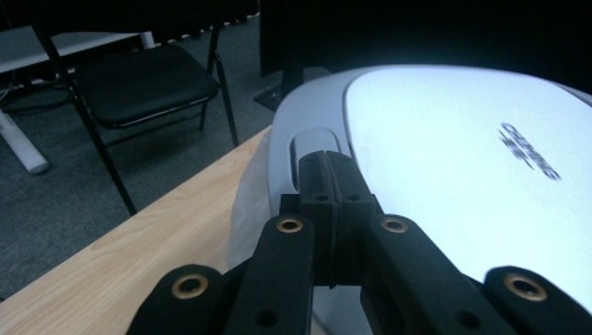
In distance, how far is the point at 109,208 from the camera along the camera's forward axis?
44.01 inches

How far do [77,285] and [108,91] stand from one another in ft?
2.41

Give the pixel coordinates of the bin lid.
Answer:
[454,161]

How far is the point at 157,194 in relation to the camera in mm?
1169

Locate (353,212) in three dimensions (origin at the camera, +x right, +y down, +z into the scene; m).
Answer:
(0.015, 0.011, 0.077)

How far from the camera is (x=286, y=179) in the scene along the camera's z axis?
11.2cm

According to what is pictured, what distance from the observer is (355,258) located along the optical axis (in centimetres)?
8.0

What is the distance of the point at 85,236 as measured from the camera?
3.380 ft

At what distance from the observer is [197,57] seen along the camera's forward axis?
191.7 centimetres

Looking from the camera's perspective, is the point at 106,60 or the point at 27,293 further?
the point at 106,60

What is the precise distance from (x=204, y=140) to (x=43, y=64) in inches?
40.18

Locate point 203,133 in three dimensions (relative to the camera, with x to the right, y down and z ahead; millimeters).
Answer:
(-439, -163, 1431)

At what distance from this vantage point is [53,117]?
1460 mm

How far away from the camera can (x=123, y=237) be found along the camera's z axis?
374 millimetres

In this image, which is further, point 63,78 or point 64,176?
point 64,176

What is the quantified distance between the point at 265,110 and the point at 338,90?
1452mm

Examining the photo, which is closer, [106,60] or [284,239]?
[284,239]

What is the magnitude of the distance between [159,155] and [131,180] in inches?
6.38
